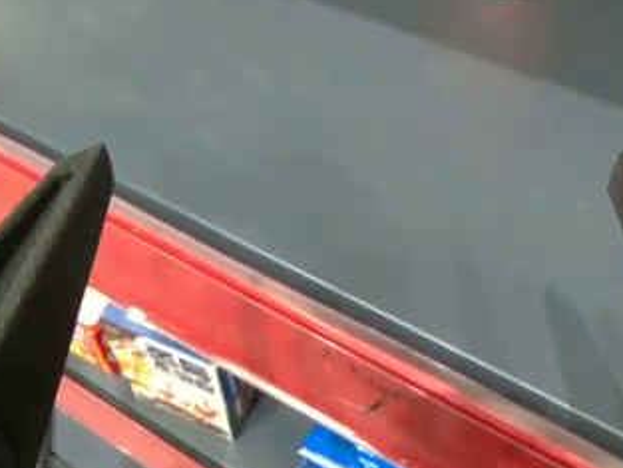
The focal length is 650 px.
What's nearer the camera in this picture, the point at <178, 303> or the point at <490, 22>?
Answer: the point at <178, 303>
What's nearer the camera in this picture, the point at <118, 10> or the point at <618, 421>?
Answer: the point at <618, 421>
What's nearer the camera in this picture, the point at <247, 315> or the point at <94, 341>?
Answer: the point at <247, 315>
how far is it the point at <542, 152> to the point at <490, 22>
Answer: around 8.5cm
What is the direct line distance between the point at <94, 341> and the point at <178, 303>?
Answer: around 34.9cm
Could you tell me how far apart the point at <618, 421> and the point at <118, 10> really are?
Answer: around 27.2cm
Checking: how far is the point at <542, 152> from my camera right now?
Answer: around 27.2cm
